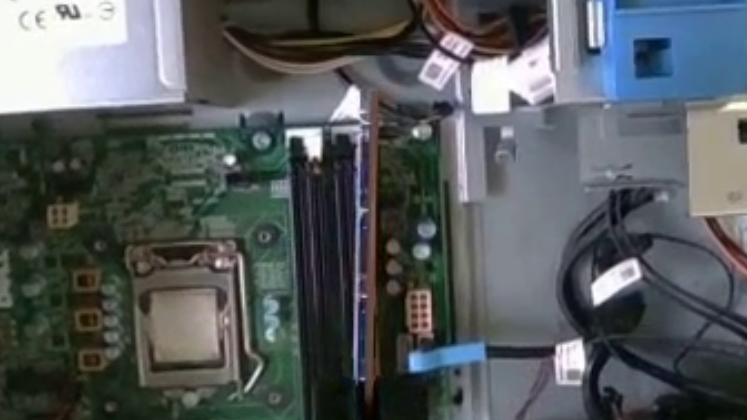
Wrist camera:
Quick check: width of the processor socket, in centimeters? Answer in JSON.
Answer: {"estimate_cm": 5.1}
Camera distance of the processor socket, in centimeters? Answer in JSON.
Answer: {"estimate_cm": 39.6}
